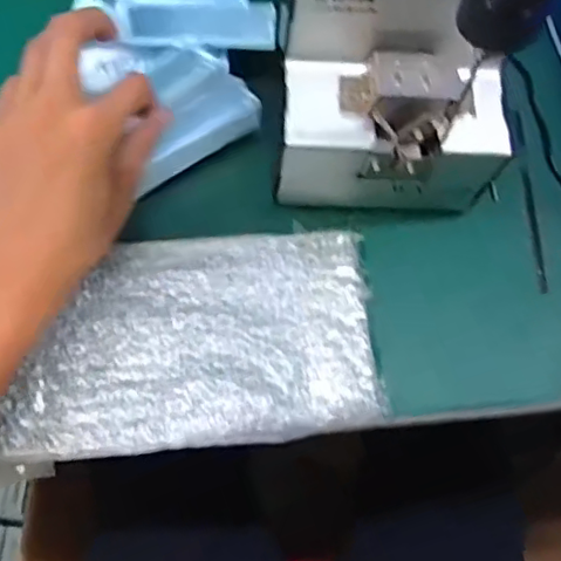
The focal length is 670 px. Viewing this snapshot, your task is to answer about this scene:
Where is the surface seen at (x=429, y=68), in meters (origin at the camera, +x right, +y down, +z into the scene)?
(0.076, -0.112, 0.346)

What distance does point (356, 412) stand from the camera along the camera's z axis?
1.277 ft

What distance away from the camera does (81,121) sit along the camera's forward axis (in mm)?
317

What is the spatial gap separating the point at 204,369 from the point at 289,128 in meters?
0.144

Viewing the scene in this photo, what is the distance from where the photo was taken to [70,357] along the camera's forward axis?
384 mm

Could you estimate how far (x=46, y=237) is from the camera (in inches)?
12.60

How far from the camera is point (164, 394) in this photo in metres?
0.380

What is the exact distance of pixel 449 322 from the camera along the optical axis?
0.446m

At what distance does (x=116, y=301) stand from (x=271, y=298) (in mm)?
93

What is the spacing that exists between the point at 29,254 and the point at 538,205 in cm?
31.6

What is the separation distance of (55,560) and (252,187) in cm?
43.9

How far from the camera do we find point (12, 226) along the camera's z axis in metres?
0.321

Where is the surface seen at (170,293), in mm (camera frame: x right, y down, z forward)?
(-68, 6, 402)

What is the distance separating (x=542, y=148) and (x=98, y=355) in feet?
1.043

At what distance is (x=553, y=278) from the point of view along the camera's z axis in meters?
0.424

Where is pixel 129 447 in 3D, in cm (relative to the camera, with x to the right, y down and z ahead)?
(-8.4, 8.9, 37.2)

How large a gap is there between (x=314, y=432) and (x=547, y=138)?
0.830 feet

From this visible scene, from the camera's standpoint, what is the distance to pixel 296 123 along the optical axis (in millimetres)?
361
